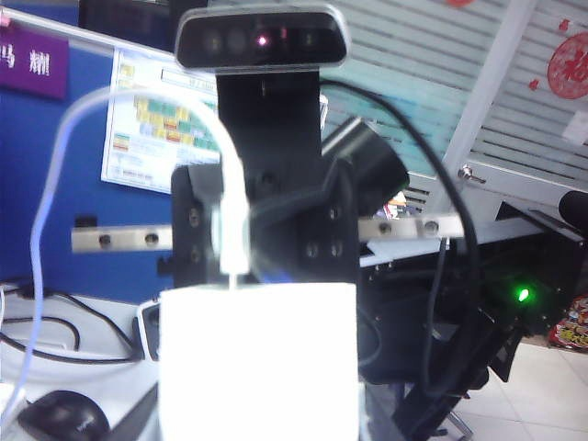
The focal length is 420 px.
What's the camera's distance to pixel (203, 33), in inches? 6.7
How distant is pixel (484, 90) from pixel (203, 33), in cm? 188.0
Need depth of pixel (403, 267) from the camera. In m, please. 0.335
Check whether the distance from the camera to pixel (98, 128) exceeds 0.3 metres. yes
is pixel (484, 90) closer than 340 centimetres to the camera yes
